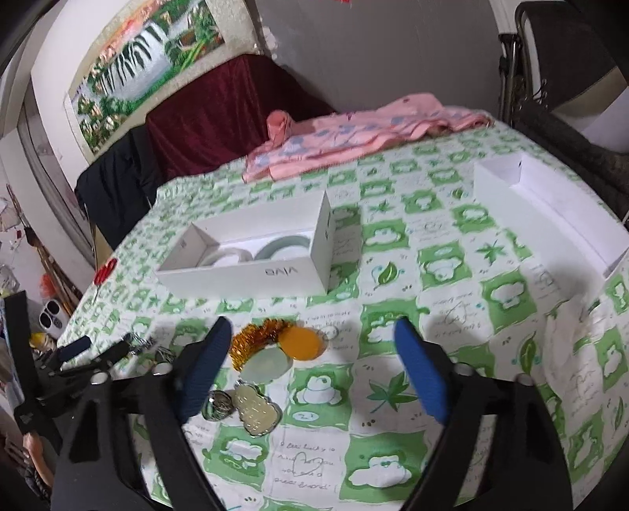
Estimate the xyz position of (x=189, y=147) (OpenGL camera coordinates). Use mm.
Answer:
(-368, 327, -601)

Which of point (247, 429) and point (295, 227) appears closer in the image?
point (247, 429)

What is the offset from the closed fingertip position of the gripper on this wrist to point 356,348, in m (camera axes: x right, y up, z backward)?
(0.028, -0.024, -0.022)

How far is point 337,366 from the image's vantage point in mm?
147

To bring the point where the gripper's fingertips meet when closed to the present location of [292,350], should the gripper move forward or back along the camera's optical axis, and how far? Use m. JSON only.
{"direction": "forward", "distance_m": 0.031}

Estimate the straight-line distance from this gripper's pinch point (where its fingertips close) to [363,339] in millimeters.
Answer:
46

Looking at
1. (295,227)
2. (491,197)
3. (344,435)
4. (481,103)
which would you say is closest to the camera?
(344,435)

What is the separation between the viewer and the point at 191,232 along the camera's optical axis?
0.933 ft

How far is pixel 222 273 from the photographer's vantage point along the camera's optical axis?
0.642ft

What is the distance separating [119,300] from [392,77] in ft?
2.870

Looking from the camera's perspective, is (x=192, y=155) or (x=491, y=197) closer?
(x=491, y=197)

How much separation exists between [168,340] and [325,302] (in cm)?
16.9

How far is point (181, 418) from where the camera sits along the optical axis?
0.052m

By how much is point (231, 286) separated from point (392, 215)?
0.175 meters

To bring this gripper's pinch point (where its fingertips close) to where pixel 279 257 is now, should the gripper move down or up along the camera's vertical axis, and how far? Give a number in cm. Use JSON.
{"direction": "up", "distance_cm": 3.7}

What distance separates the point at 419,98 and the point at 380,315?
26.71 inches

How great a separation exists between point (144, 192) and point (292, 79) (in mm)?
717

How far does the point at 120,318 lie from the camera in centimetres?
26.2

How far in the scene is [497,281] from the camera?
0.145m

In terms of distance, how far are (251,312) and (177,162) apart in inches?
26.28

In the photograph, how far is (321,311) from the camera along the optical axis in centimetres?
18.5

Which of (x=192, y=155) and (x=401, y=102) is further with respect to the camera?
(x=192, y=155)

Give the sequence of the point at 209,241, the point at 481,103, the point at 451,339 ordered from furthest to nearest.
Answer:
the point at 481,103
the point at 209,241
the point at 451,339

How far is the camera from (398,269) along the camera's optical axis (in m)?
0.189

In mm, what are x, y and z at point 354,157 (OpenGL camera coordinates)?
(69, 166, -374)

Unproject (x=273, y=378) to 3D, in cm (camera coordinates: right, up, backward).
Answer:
(-2.7, -8.5, -15.3)

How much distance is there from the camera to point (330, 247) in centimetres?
22.4
